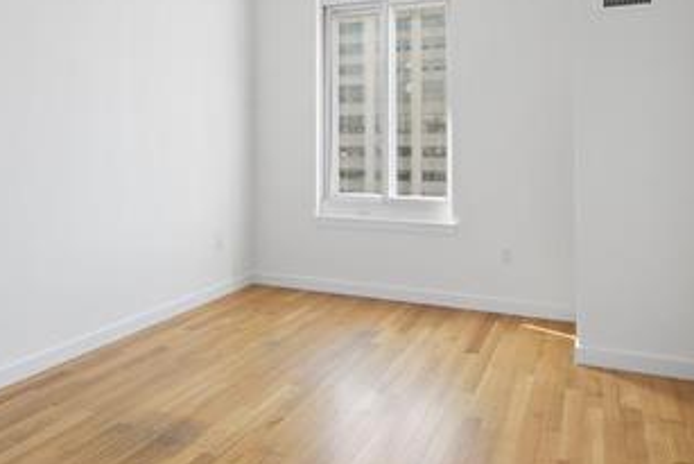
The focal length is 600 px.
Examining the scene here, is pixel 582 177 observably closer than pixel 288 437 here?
No

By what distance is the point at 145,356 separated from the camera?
3.51m

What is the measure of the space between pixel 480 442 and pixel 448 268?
1.94 metres

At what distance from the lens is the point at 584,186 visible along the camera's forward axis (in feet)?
10.1

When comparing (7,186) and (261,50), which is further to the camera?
(261,50)

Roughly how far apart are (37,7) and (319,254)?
102 inches

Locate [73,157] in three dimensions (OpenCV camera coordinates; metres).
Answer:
(-1.52, -0.43, 3.39)

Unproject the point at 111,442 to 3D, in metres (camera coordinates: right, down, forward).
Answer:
(-0.93, 0.82, 2.58)

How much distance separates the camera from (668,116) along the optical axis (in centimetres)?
287

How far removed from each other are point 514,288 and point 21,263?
116 inches

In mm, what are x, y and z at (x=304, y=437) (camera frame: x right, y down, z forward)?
(-164, 808, 2554)

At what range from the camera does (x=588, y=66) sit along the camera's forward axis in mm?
2989

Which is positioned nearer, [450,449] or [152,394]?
[450,449]

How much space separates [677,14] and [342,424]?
2.50 meters

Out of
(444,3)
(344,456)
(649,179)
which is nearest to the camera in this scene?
(344,456)

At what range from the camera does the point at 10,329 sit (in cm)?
317

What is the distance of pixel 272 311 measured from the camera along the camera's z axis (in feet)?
14.1

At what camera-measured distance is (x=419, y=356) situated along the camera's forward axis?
3.40 m

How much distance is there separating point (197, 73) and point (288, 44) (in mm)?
822

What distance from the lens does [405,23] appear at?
172 inches

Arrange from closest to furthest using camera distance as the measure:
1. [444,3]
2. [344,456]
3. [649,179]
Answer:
[344,456] < [649,179] < [444,3]

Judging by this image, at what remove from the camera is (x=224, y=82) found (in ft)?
14.9

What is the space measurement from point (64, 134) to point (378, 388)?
2156 mm
